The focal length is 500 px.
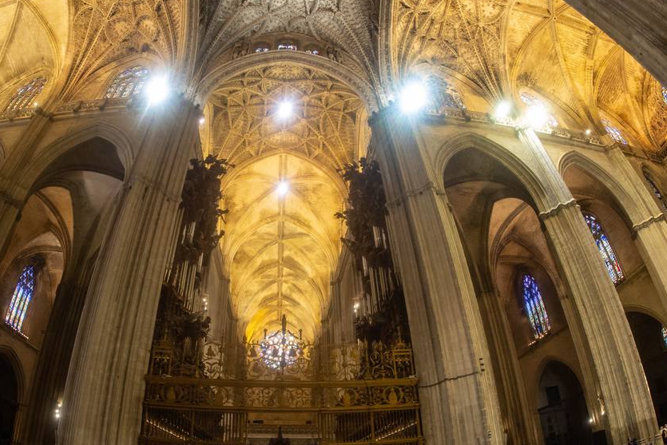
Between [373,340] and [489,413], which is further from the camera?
[373,340]

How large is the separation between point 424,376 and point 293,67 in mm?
14761

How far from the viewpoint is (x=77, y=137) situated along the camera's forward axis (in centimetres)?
1611

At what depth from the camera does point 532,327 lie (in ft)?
77.1

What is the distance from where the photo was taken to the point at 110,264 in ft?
40.7

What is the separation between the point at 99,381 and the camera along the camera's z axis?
35.9ft

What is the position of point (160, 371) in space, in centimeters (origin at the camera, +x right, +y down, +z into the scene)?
(-462, 398, 1264)

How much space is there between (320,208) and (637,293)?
52.1ft

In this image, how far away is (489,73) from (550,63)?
250cm

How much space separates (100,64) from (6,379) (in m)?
13.8

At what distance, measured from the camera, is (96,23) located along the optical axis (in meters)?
18.1

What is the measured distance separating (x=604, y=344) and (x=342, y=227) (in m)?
16.6

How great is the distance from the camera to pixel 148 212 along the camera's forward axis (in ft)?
44.9

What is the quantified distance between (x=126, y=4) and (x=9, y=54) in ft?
14.9

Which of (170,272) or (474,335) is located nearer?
(474,335)

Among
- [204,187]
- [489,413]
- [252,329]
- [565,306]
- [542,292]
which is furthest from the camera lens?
[252,329]

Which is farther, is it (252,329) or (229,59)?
(252,329)

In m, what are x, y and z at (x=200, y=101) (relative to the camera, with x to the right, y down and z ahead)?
(-4.63, -4.07, 17.32)

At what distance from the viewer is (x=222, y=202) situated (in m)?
26.8

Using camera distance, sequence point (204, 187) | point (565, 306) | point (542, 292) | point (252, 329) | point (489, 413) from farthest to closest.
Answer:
point (252, 329), point (542, 292), point (204, 187), point (565, 306), point (489, 413)

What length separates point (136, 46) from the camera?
1870 cm

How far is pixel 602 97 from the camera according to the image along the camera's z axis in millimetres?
20655

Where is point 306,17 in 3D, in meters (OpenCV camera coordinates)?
(-1.13, -7.91, 20.29)
